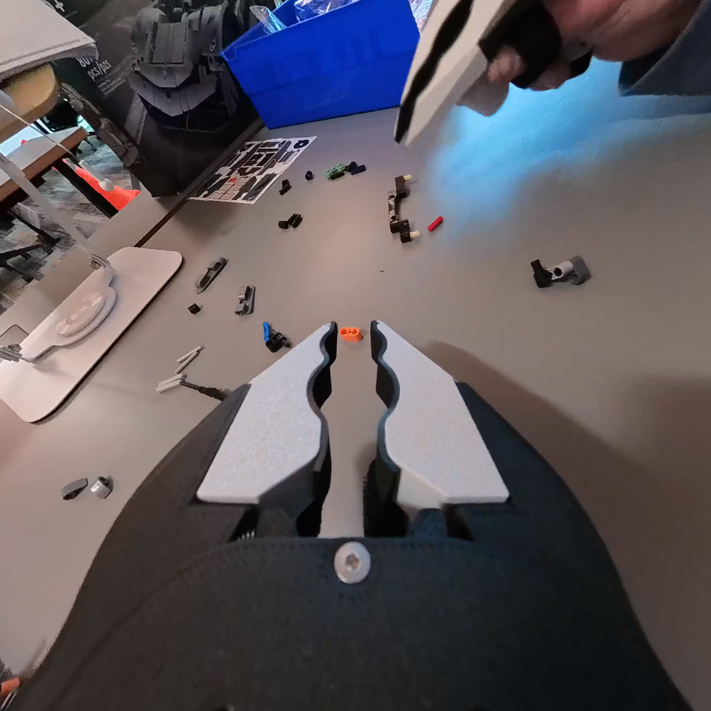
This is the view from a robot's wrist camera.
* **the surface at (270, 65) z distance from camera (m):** 0.403
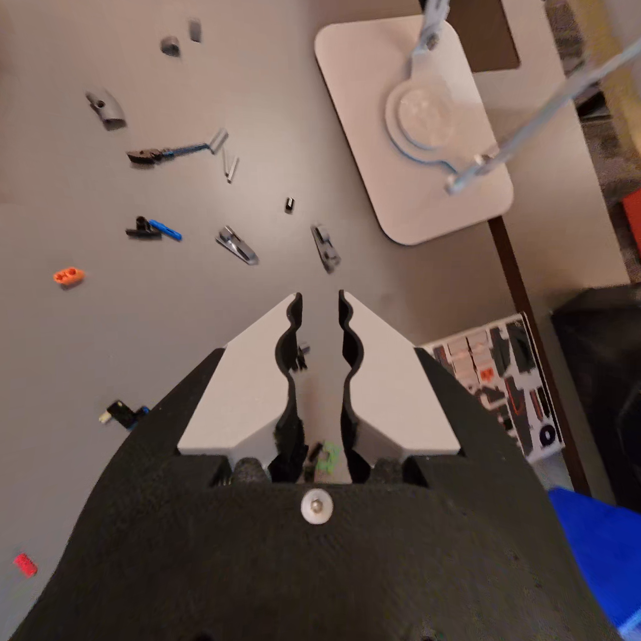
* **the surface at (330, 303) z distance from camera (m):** 0.244
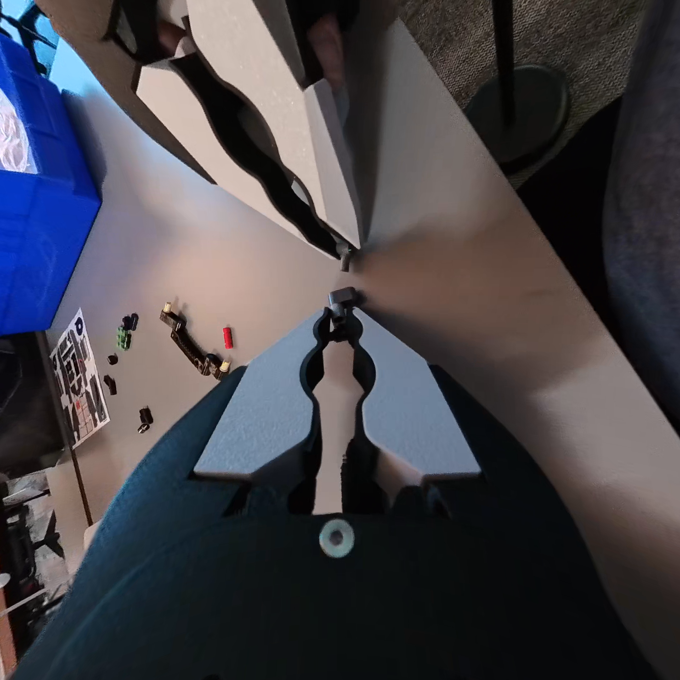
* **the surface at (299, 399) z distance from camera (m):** 0.082
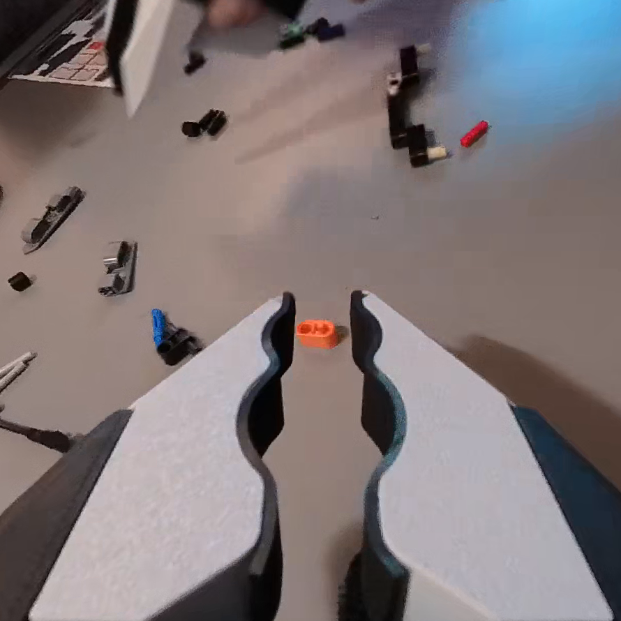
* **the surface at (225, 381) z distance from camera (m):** 0.100
